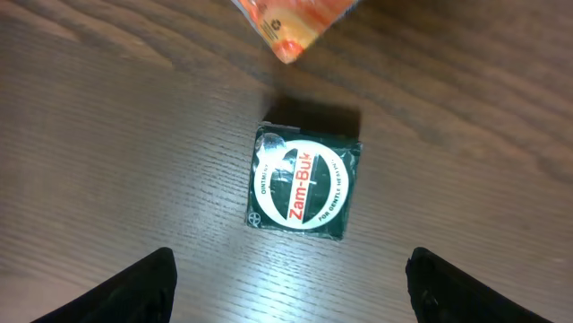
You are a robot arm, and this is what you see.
<question>Estimate the camera's range to the surface at <247, 218>. I need it in cm. Just the number.</question>
<answer>17.6</answer>
<question>Estimate how far from the lens the surface at <148, 170> is. I need it in cm. Just the number.</question>
<answer>19.9</answer>
<question>hey which is further back, the surface at <300, 216> or the surface at <343, 286></question>
<answer>surface at <343, 286></answer>
<question>Can you tell how far the surface at <64, 263> is from the camera? I need it in cm. Just the number.</question>
<answer>21.9</answer>
<question>Distance of the surface at <269, 240> from the lens? I need it in cm. Just the number.</question>
<answer>20.8</answer>
<question>Depth estimate for the surface at <121, 112>, please. I need it in cm. Just the number.</question>
<answer>18.9</answer>
<question>Length of the straight line joining the surface at <121, 112> and the surface at <343, 286>? I need it in cm. Just the number.</question>
<answer>19.7</answer>
